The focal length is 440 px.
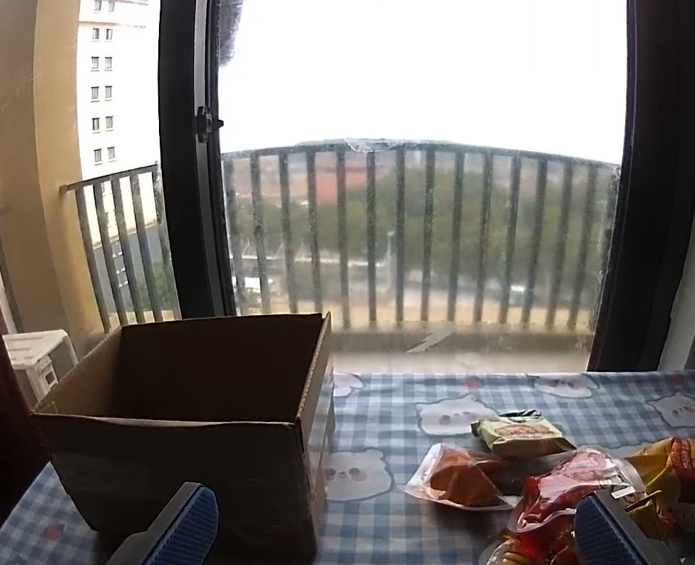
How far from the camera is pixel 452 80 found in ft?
2.176

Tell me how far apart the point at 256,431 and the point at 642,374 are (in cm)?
59.0

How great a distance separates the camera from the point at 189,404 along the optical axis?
0.479m

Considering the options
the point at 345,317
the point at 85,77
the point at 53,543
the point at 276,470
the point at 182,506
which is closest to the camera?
the point at 182,506

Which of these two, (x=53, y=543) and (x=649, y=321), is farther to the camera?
(x=649, y=321)

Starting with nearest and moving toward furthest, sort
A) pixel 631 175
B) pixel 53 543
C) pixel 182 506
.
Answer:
pixel 182 506, pixel 53 543, pixel 631 175

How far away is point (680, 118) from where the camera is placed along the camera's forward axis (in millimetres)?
552

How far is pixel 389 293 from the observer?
0.807 meters

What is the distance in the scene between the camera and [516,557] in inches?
11.13

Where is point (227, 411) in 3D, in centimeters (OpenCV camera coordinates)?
(-14.2, 14.4, 47.9)

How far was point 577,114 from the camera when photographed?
25.80 inches

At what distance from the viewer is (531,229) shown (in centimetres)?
73.8

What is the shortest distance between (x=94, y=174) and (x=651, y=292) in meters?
2.666

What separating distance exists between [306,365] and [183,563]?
1.232ft

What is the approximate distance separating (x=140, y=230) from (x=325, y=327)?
2.223 metres

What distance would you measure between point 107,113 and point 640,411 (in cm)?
265.5

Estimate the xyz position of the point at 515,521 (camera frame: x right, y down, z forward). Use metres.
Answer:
(0.140, 0.197, 0.308)

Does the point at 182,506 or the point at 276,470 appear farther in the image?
the point at 276,470

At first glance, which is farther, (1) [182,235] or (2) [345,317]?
(2) [345,317]

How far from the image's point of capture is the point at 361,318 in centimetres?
82.7

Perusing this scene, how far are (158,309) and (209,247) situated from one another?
1.926 meters

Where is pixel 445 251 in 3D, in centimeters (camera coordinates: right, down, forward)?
(17.2, -5.8, 77.0)

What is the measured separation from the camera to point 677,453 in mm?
281
